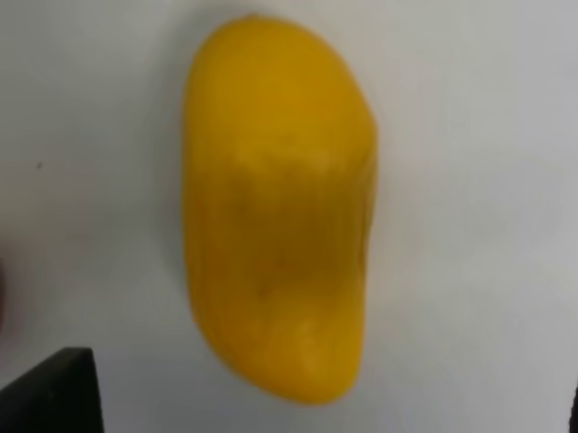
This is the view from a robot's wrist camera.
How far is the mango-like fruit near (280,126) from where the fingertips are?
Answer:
81mm
